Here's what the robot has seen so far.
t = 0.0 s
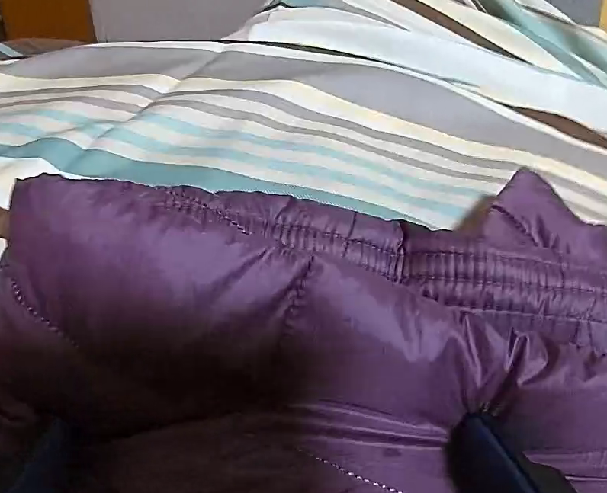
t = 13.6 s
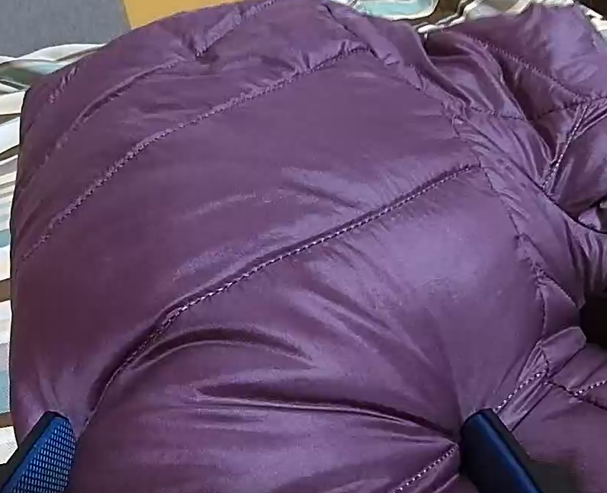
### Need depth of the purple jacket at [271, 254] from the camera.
Approximately 10.4cm.

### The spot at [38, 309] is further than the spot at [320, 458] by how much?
About 2.3cm.

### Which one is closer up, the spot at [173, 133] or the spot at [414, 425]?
The spot at [414, 425] is nearer.

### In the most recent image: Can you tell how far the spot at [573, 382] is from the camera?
The camera is 11.5cm from the spot at [573, 382].

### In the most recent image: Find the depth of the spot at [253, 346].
9.3cm from the camera.

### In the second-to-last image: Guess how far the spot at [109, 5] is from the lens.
120.2cm from the camera.

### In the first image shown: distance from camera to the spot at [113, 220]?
9.0cm from the camera.

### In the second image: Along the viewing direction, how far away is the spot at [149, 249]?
The spot at [149, 249] sits about 10.6cm away.

